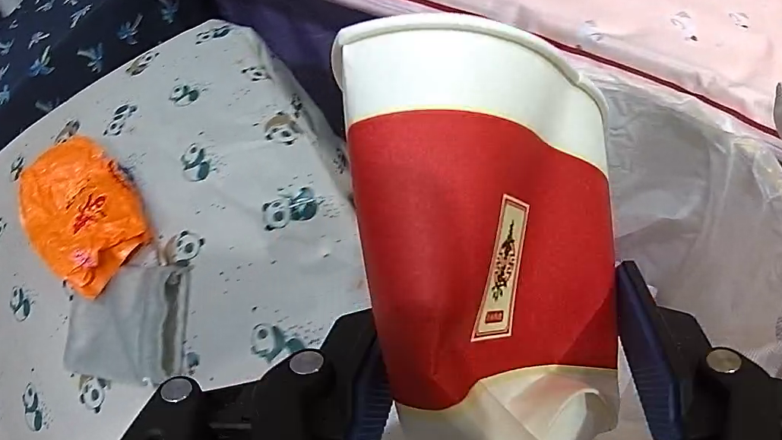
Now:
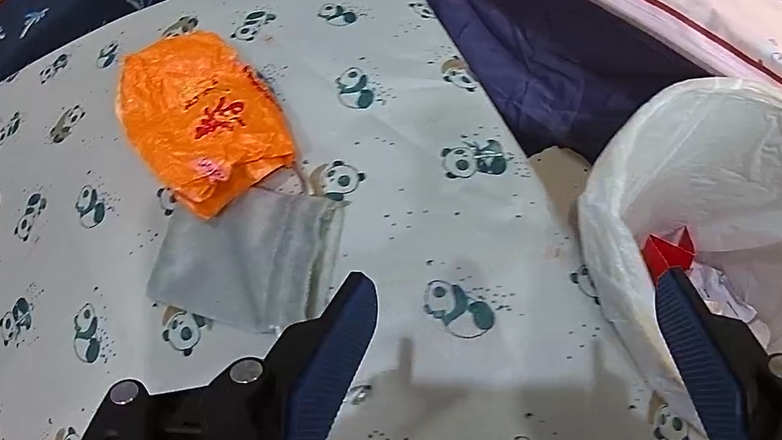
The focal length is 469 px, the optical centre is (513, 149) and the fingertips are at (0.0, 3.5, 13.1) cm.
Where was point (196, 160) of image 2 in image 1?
[73, 252]
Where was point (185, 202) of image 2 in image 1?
[76, 288]
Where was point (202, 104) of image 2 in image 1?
[77, 203]
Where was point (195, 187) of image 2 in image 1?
[77, 274]
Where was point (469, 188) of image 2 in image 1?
[285, 237]
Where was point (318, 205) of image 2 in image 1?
[164, 273]
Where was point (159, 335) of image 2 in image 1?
[78, 399]
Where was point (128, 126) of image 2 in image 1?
[29, 232]
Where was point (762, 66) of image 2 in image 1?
[582, 51]
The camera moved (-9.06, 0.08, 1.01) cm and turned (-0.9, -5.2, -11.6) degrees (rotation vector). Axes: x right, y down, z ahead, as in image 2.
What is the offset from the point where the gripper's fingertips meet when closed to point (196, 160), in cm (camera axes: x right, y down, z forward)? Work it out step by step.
In image 1: (73, 252)
Lens distortion: too large to triangulate
Estimated depth: about 18.3 cm
Right of the camera: about -14.8 cm
Down from the camera: about 0.5 cm
Offset = (right, down, depth) - fingertips = (-14.8, 0.5, 18.3) - (0.0, 3.5, 13.1) = (-14.8, -3.0, 5.2) cm
If I closed now, would that point be between the fingertips? no
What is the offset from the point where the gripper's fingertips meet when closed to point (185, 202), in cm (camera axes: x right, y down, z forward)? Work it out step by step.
In image 1: (76, 288)
Lens distortion: too large to triangulate
Estimated depth: about 18.8 cm
Right of the camera: about -16.1 cm
Down from the camera: about 2.6 cm
Offset = (right, down, depth) - fingertips = (-16.1, 2.6, 18.8) - (0.0, 3.5, 13.1) = (-16.1, -0.9, 5.7) cm
If I closed now, would that point be between the fingertips? no
